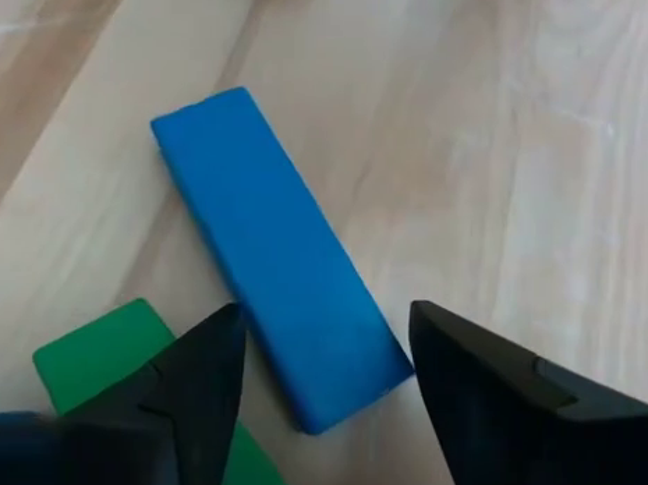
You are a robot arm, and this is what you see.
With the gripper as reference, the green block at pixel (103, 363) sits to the left.
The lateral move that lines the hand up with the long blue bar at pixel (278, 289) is 0.4 inches to the left.
